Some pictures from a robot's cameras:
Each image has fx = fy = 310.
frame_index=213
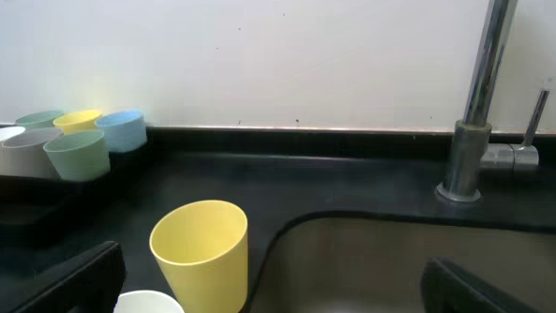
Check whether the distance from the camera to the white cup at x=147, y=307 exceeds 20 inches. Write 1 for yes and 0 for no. 0
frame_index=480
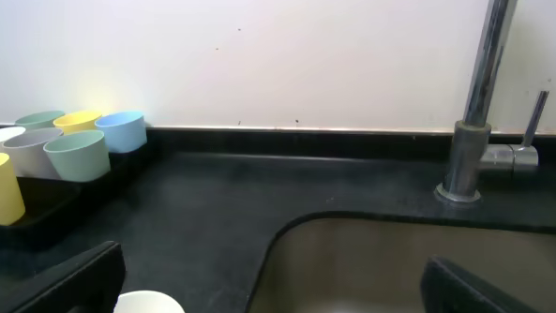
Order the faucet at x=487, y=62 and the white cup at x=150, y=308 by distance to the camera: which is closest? The white cup.
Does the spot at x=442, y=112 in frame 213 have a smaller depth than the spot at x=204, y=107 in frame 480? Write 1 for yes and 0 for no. 1
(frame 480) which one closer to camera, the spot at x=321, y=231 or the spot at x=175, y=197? The spot at x=321, y=231.
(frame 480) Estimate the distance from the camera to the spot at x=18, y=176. ~17.3 inches.
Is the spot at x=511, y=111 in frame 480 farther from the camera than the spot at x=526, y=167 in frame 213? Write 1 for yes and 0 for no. 1
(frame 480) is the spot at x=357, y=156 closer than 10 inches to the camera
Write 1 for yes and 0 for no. 0
